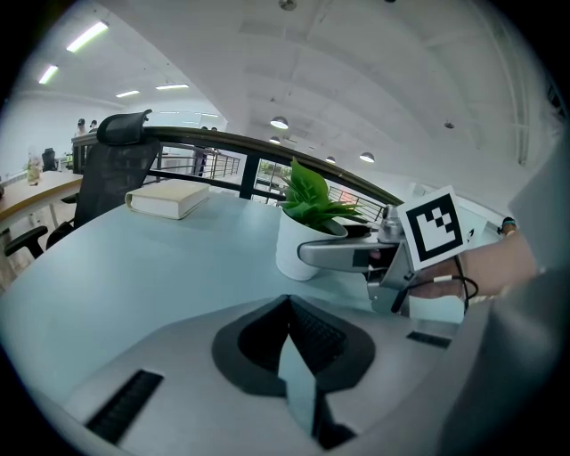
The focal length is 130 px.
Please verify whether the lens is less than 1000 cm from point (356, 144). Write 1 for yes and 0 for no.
1
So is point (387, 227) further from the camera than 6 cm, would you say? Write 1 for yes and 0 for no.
1
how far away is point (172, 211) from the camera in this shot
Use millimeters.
Point (172, 211) is at a depth of 244 mm.
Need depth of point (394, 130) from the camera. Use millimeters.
In camera coordinates, point (394, 130) has a depth of 2955 mm.
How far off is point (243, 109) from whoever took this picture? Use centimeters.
From where the picture was taken, point (243, 109) is about 394.6 cm away.
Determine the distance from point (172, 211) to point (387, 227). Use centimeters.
distance from point (172, 211) to point (387, 227) is roughly 38.1 cm
